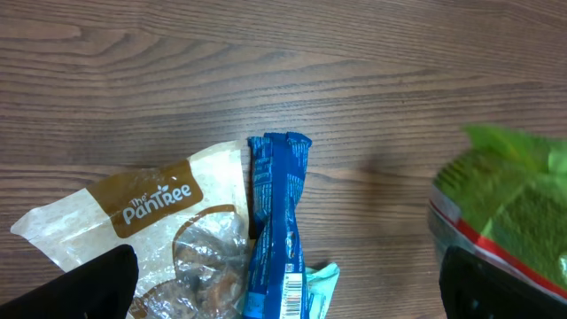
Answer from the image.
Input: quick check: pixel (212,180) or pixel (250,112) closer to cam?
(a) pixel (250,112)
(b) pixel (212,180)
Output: b
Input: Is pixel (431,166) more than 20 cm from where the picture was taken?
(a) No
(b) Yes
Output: b
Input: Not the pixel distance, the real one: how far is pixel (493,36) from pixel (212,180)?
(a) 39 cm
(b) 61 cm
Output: a
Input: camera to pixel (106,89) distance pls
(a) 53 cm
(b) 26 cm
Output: b
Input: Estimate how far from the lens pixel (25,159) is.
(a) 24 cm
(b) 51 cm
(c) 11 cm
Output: a
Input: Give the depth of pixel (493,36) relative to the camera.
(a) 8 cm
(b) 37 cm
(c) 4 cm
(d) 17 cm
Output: b
